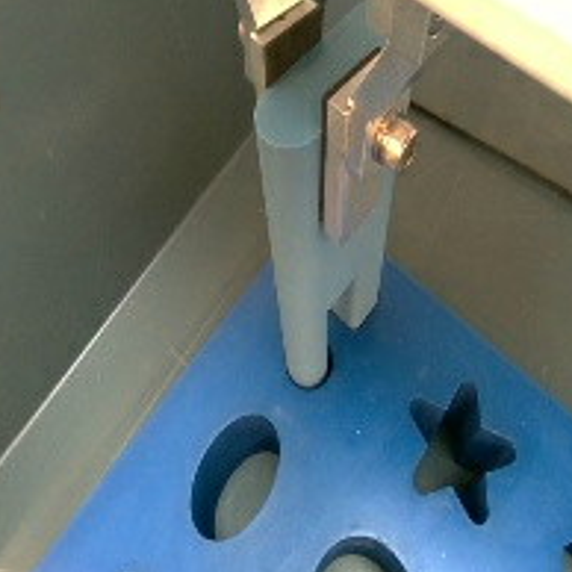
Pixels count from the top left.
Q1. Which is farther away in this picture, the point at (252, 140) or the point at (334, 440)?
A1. The point at (252, 140)

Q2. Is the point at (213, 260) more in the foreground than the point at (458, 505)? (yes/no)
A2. No

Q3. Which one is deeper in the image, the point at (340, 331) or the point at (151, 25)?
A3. The point at (151, 25)

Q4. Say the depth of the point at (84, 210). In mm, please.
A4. Around 271mm

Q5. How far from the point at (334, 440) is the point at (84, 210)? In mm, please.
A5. Around 176mm

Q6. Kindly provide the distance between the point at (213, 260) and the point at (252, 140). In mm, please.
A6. Around 83mm

